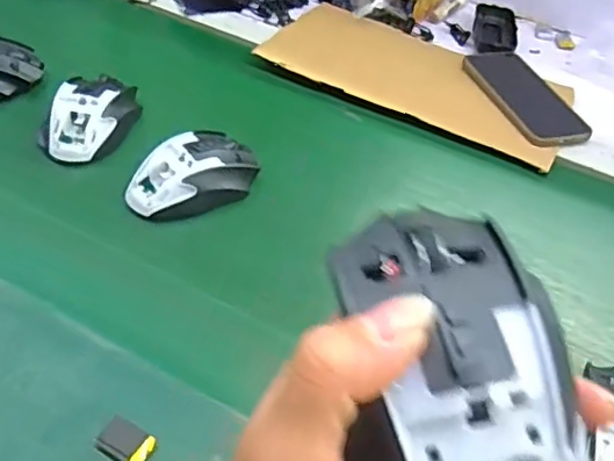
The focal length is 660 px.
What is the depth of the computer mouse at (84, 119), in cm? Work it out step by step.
Opposite edges: (45, 117), (140, 116)
Actual size ≈ 8.7 cm
Size in pixels = √((140 - 45)² + (117 - 116)²) = 95 px
Depth = focal length · actual size / size in pixels = 660 · 8.7 / 95 = 60.4 cm
